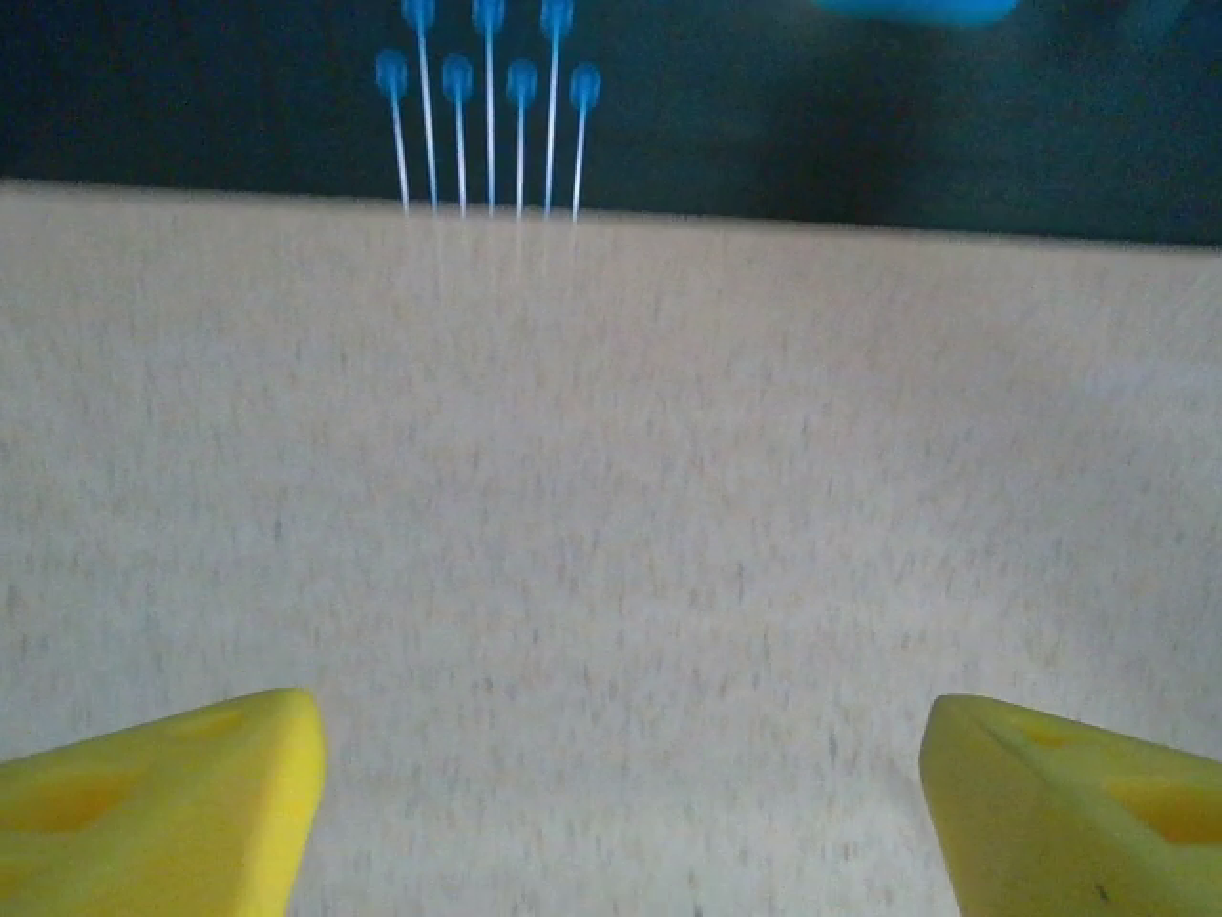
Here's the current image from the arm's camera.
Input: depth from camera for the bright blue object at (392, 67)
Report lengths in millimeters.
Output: 418 mm
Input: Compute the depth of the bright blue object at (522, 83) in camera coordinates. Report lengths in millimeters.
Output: 430 mm
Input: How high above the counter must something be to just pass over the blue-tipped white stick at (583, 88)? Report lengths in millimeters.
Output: 94 mm
